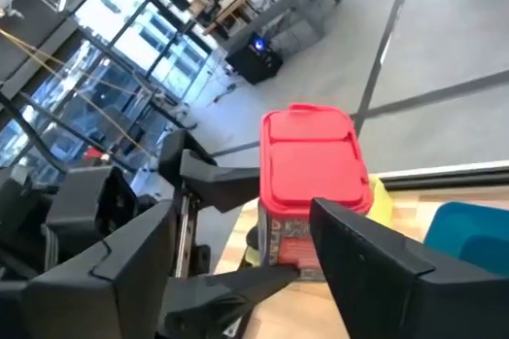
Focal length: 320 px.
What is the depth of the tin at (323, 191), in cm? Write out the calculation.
True size: about 4.8 cm
Edges: (260, 188), (373, 195)
Size in pixels = sqrt((373 - 260)^2 + (195 - 188)^2) = 113 px
Distance from the camera = focal length * true size / size in pixels = 320 * 4.8 / 113 = 13.6 cm
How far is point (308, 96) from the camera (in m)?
2.746
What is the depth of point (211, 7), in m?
3.629
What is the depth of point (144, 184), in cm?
453.8
